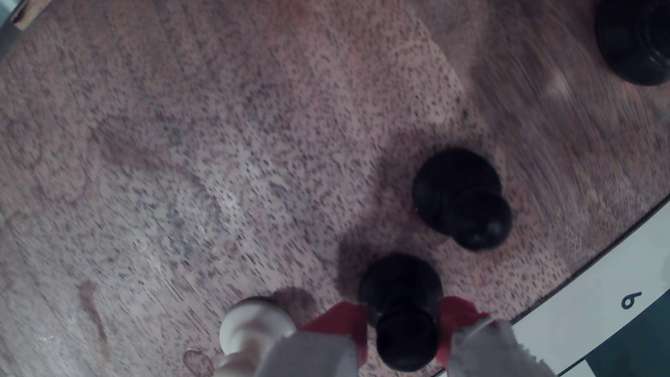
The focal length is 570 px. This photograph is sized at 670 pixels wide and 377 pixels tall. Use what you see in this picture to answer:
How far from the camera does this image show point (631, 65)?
10.5cm

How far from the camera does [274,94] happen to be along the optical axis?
0.117 meters

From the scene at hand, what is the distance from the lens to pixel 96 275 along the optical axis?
0.128 metres

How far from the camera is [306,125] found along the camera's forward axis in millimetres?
118

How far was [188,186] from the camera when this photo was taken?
12.2cm

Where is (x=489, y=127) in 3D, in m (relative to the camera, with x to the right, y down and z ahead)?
(0.033, -0.013, 0.116)

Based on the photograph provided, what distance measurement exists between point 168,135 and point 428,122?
0.188 feet

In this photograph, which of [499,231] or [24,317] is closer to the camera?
[499,231]

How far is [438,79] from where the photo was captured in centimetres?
11.5

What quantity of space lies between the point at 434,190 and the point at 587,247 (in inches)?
1.69

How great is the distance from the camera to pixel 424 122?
117mm

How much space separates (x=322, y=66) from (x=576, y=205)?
65mm

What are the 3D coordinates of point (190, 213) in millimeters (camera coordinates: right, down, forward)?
(-33, 5, 123)

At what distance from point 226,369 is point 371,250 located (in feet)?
0.138

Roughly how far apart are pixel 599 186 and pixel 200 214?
91 mm

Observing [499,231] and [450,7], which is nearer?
[499,231]

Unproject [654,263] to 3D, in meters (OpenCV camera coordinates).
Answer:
(0.079, 0.019, 0.119)

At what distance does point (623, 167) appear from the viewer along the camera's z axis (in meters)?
0.116

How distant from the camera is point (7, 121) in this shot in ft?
0.399

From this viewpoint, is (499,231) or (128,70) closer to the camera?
(499,231)

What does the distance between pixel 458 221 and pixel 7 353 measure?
14.2 centimetres
